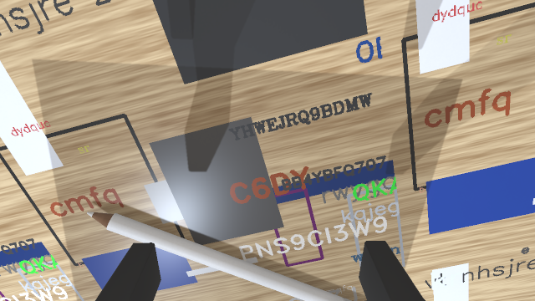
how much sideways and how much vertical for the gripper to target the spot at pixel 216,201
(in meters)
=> 0.020 to the left / 0.003 up
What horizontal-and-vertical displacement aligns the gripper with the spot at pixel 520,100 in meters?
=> 0.103 to the right / 0.049 up
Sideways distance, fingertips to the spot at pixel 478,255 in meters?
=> 0.109 to the right
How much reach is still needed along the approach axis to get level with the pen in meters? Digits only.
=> 0.028
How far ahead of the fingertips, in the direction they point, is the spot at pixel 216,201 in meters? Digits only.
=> 0.034
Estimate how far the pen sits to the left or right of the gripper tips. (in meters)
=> 0.023 to the left
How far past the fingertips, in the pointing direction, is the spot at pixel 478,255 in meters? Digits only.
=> 0.032
